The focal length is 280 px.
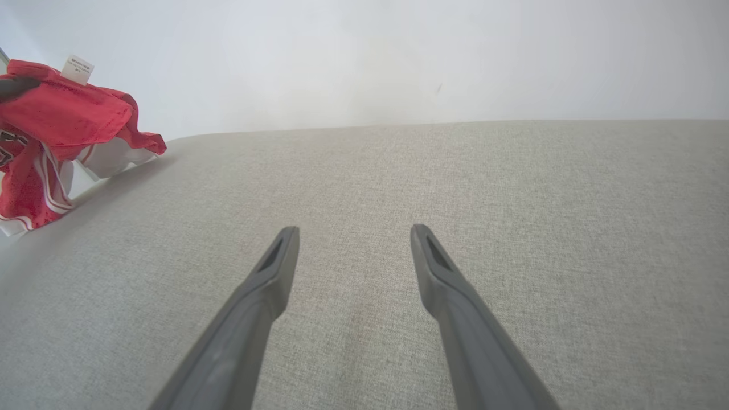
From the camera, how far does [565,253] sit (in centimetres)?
17.9

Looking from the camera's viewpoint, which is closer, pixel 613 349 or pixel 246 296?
pixel 246 296

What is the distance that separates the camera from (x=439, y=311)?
82mm

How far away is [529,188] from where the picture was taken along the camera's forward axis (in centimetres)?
23.0

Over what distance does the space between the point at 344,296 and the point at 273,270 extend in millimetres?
109

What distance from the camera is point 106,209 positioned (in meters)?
0.340

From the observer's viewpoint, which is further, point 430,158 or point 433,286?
point 430,158

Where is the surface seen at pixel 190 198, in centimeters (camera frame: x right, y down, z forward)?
(-20.1, -3.2, 31.4)

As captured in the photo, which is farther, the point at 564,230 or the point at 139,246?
the point at 139,246

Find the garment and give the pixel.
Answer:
(57, 119)

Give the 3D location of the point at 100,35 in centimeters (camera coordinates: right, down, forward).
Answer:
(-65.2, -47.0, 63.6)

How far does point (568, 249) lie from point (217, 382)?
0.681 feet

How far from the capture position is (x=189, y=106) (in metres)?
0.699

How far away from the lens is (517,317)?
0.514 ft

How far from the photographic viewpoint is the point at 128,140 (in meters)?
0.385

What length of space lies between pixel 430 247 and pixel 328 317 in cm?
10.7

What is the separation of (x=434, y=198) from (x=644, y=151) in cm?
20.9

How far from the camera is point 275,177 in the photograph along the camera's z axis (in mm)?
314
